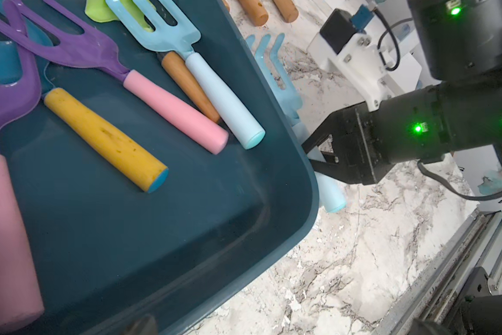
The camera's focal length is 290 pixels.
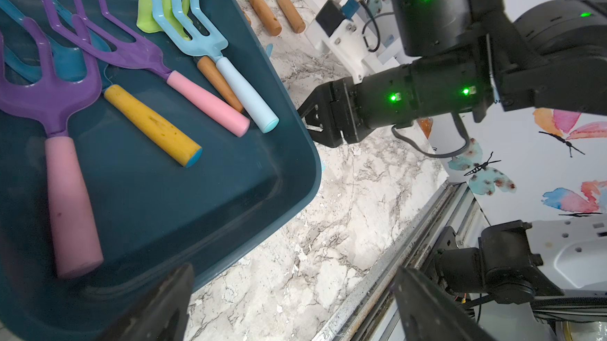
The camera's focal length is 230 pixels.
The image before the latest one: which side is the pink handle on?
left
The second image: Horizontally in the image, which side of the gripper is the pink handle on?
left
